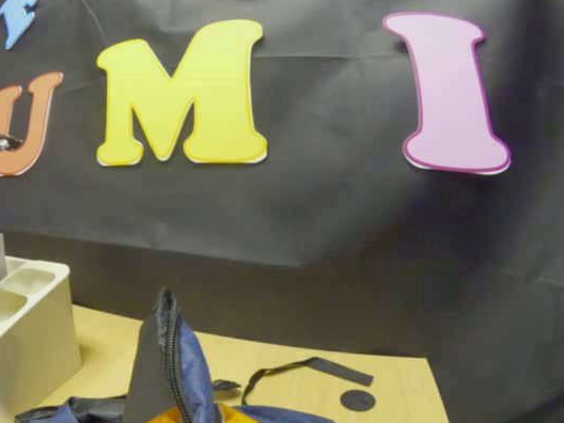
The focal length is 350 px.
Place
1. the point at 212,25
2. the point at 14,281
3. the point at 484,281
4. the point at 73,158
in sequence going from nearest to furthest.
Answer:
the point at 14,281 → the point at 484,281 → the point at 212,25 → the point at 73,158

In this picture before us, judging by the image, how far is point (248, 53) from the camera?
0.551 metres

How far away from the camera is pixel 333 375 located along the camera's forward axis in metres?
0.510

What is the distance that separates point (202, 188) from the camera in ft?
1.915

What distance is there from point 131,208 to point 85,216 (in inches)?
4.91

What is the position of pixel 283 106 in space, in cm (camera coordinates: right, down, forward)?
(1.1, -19.1, 54.1)

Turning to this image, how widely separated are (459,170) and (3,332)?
637 millimetres

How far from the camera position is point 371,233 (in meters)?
0.520

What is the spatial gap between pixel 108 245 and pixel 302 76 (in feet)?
1.649

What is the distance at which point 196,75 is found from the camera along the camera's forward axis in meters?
0.578

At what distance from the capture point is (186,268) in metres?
0.590

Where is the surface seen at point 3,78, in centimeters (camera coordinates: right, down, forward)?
(-74.9, -51.2, 72.6)

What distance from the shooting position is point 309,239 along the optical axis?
54.0cm

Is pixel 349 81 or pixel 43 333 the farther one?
pixel 349 81

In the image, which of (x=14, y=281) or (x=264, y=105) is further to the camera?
(x=264, y=105)

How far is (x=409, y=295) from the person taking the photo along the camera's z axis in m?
0.535

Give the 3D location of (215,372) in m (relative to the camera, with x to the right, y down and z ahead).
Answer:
(-0.097, 0.286, 0.494)

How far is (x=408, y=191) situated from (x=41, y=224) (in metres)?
0.760

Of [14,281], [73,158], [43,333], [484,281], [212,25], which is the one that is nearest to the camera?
[43,333]

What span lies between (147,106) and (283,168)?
0.297 meters

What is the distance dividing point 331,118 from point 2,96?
89.3cm

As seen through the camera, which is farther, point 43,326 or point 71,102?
point 71,102

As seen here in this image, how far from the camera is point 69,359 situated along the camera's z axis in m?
0.407
